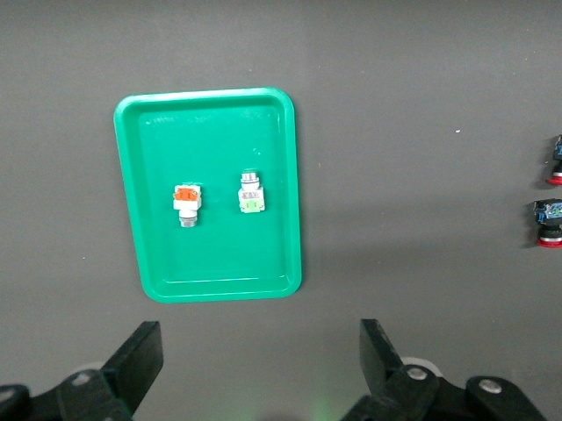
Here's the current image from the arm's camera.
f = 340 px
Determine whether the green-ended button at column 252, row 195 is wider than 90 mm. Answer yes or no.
no
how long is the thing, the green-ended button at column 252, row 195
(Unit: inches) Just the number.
2.4
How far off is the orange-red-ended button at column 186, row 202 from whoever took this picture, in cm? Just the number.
52.3
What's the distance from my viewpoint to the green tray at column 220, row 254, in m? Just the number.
0.575
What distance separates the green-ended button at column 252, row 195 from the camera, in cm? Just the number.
52.1
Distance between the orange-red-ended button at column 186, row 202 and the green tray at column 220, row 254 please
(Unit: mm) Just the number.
110
